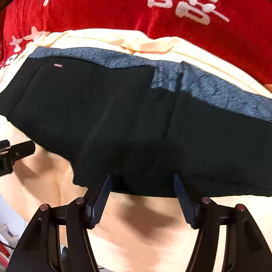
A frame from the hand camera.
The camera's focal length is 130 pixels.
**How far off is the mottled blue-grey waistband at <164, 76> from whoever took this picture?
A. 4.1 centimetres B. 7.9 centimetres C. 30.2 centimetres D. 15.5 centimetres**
D.

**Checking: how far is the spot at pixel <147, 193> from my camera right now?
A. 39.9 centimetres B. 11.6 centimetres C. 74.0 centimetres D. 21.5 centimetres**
B.

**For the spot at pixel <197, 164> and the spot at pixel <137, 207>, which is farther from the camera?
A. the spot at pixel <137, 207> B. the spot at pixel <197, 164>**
A.

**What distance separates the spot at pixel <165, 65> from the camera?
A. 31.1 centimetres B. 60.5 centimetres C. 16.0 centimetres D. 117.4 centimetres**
C.

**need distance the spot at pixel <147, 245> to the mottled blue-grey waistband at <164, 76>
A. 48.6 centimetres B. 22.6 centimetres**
B.

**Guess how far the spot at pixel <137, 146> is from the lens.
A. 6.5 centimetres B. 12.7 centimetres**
B.

